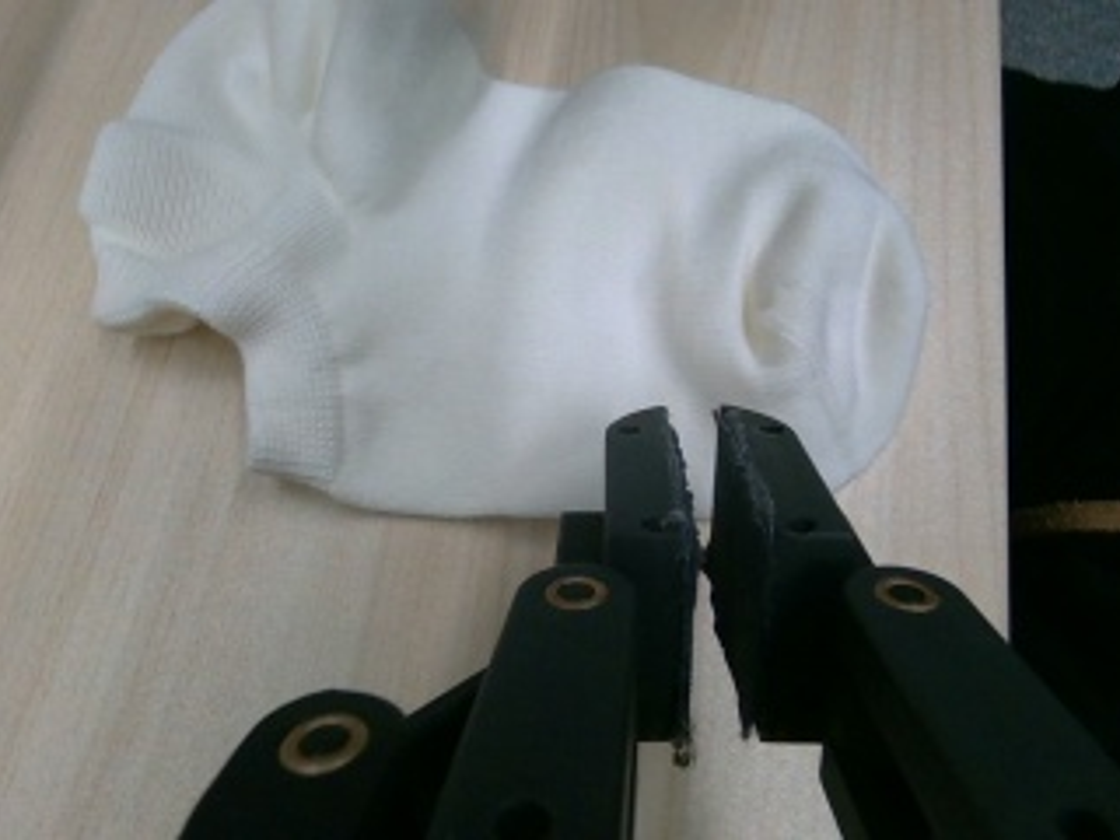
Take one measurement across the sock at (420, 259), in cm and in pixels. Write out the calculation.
Actual span ≈ 15.2 cm
Opposite edges: (93, 161), (904, 405)
Span in pixels = √((904 - 93)² + (405 - 161)²) = 847 px
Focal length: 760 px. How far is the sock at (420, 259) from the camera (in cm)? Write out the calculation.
Depth = focal length · actual span / span in pixels = 760 · 15.2 / 847 = 13.6 cm
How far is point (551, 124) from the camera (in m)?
0.146
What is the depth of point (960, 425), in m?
0.139
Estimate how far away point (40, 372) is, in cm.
12.6
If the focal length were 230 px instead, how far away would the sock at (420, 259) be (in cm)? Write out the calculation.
Depth = focal length · actual span / span in pixels = 230 · 15.2 / 847 = 4.1 cm
